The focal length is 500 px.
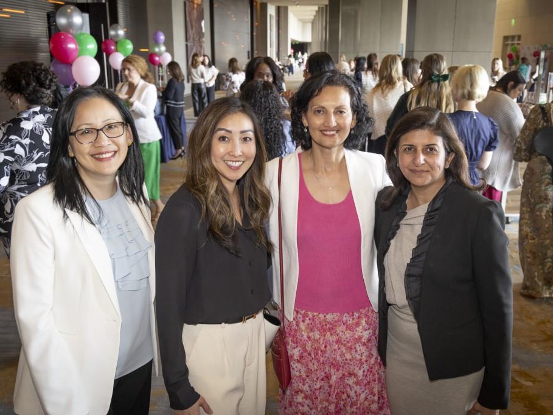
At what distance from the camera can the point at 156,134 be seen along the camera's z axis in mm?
5627

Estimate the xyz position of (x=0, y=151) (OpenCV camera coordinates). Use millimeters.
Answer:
(-1490, -301, 2684)

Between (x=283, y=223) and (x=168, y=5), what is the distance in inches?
555

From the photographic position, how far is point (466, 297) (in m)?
1.54

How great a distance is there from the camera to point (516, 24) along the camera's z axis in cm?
2421

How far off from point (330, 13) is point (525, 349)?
80.5ft

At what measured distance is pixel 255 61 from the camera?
4083 mm

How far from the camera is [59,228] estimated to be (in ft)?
4.59

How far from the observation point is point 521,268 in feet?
14.4

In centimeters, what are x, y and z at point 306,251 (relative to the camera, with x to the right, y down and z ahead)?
(11, 16, 182)

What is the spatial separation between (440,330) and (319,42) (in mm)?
50123

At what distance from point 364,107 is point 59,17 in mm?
6231

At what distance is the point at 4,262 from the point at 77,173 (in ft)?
12.3

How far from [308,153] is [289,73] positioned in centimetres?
4127

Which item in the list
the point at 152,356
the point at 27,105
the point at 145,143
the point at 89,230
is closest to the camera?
the point at 89,230

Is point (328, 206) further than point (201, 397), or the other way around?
point (328, 206)

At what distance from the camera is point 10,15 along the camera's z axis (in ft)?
29.2

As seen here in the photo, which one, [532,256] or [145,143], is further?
[145,143]

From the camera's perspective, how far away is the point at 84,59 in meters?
5.74

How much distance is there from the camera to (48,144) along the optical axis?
2836 millimetres

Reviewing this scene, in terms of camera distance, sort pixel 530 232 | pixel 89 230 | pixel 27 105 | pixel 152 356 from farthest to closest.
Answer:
pixel 530 232
pixel 27 105
pixel 152 356
pixel 89 230

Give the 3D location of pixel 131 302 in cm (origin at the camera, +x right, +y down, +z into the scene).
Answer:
(-47, 30, 160)

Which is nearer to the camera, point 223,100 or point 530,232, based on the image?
point 223,100
